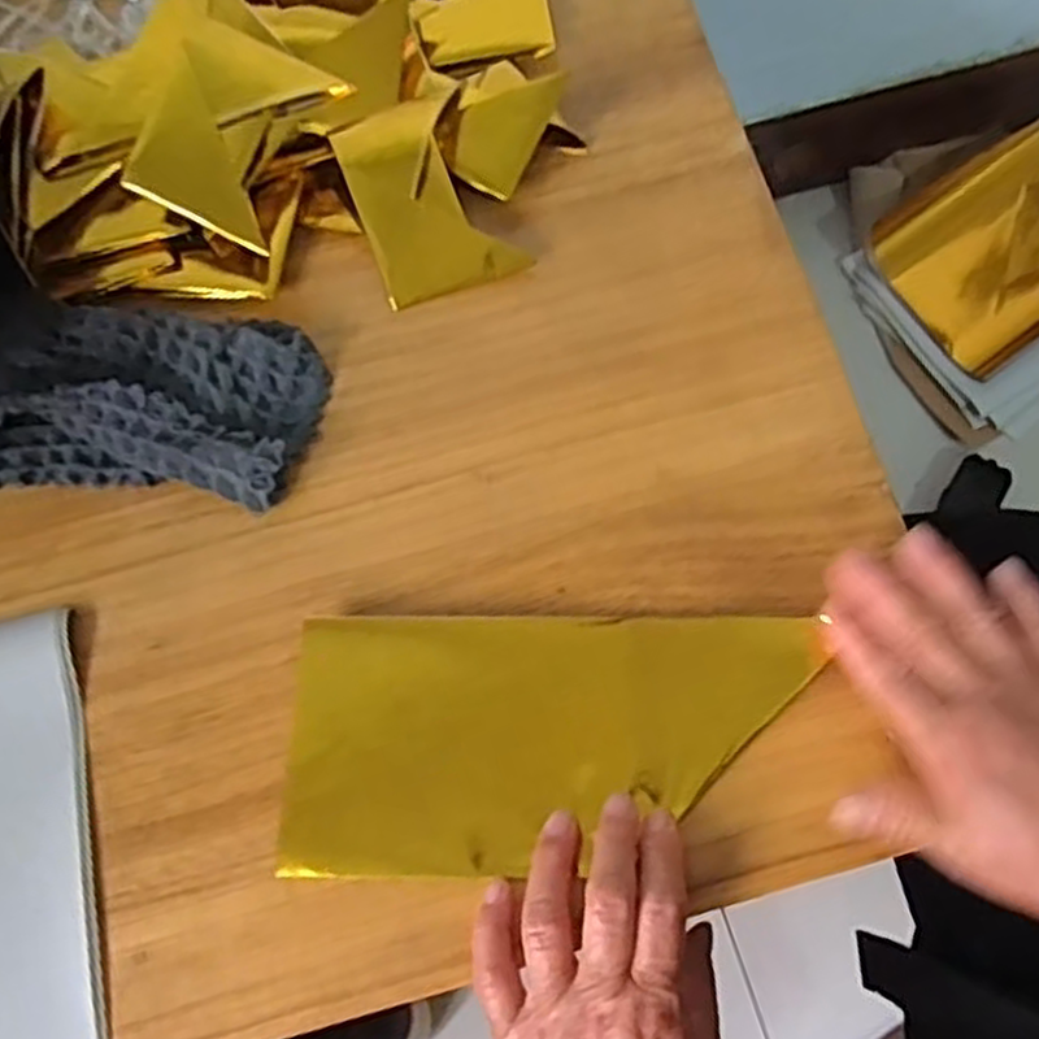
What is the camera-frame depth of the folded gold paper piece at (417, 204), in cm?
49.9
